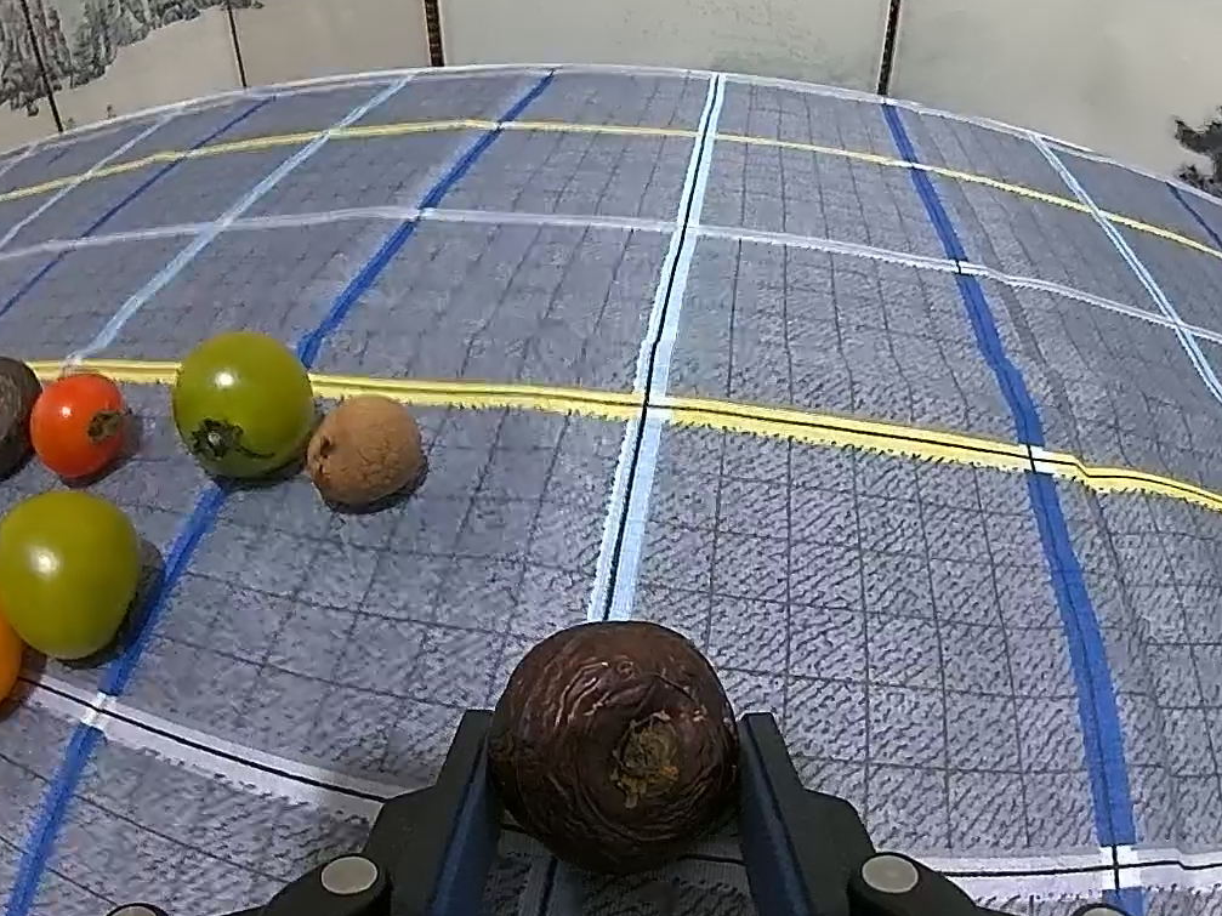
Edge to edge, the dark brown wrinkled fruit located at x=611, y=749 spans 3.7 cm.
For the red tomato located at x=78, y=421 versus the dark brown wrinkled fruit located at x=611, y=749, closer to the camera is the dark brown wrinkled fruit.
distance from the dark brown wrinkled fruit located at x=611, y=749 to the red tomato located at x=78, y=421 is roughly 16.9 cm
